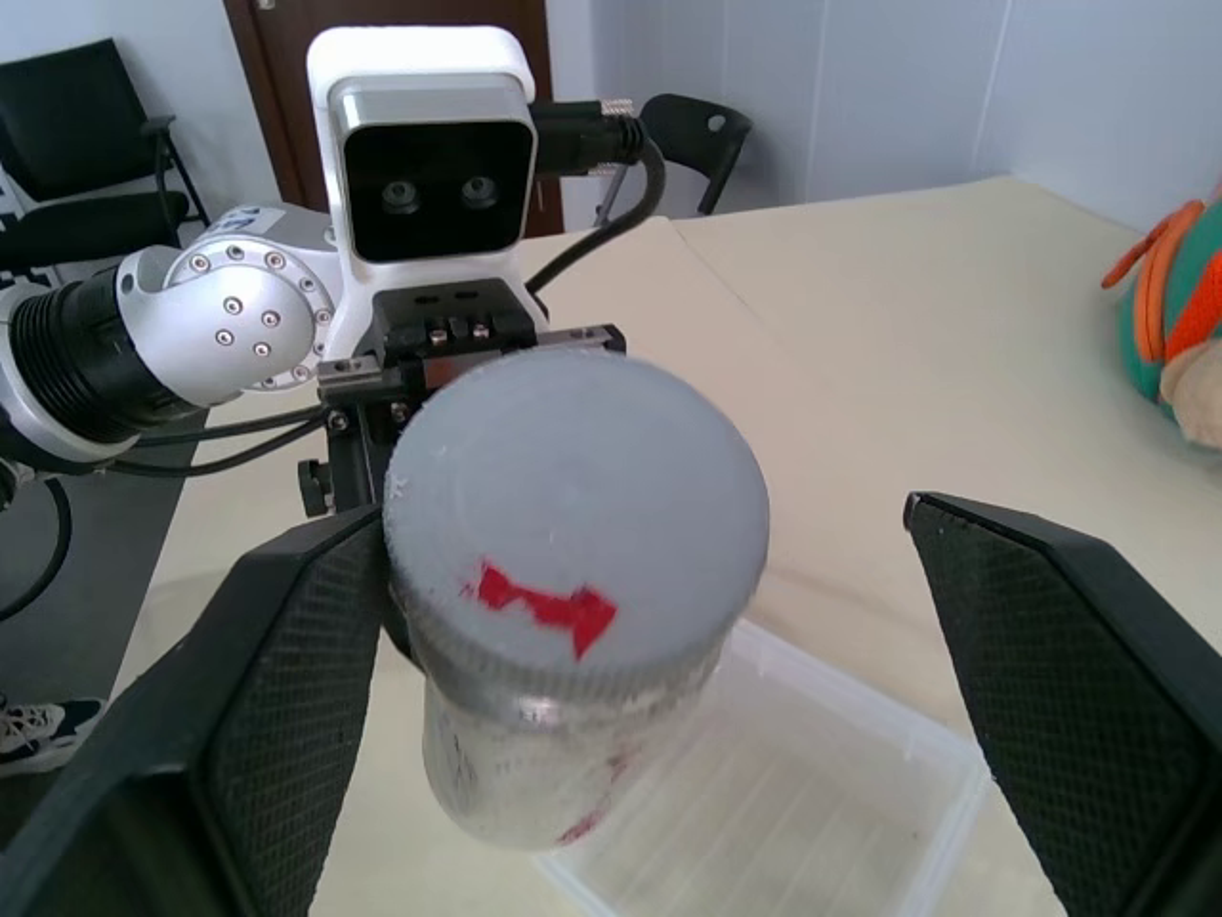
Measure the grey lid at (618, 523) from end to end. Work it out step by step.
Actual size ≈ 4.6 cm
Edges: (386, 523), (768, 523)
Size in pixels = 768 - 386 = 382 px
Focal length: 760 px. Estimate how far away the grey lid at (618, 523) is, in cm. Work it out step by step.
Distance = focal length * actual size / size in pixels = 760 * 4.6 / 382 = 9.2 cm
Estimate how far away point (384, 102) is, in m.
0.149
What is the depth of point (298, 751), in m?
0.067
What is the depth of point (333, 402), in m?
0.163
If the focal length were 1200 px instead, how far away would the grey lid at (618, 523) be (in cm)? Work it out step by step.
Distance = focal length * actual size / size in pixels = 1200 * 4.6 / 382 = 14.5 cm
